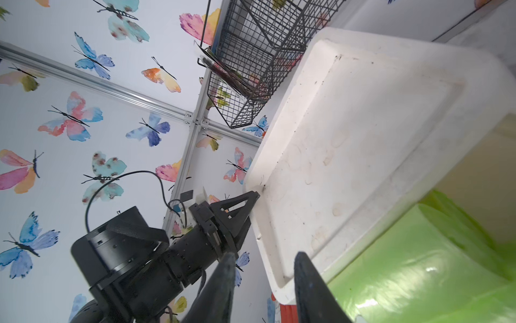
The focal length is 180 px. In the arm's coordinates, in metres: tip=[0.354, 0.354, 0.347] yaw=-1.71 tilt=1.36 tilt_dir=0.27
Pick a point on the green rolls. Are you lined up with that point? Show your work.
Green rolls: at (418, 266)
Going straight down, the gripper lands at: (379, 277)
Gap right in the image ≈ 0.027 m
Gap up in the image ≈ 0.004 m
Image right, in the arm's axes = (cos(yaw), sin(yaw)) = (cos(-1.71), sin(-1.71)) = (-0.139, -0.990)
Image up, in the arm's axes = (-sin(yaw), cos(yaw)) = (0.990, -0.139)
Move = gap right × image right + gap up × image up = 0.027 × (-0.139, -0.990) + 0.004 × (0.990, -0.139) = (0.000, -0.027) m
New position = tip + move = (0.354, 0.354) + (0.000, -0.027) = (0.354, 0.327) m
Distance to move = √(0.000² + (-0.027)²) = 0.027 m
Lined up (within 0.02 m)? 0.027 ≥ 0.02, so no
